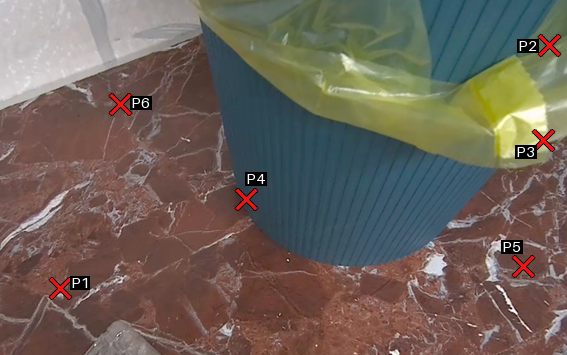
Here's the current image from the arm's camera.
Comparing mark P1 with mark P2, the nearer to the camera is mark P2.
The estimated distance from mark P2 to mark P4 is 22.8 cm.
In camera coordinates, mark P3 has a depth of 15.7 cm.
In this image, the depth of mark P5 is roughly 35.2 cm.
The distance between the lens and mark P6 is 45.0 cm.
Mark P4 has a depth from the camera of 35.2 cm.
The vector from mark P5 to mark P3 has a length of 22.9 cm.
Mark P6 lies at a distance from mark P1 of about 22.4 cm.
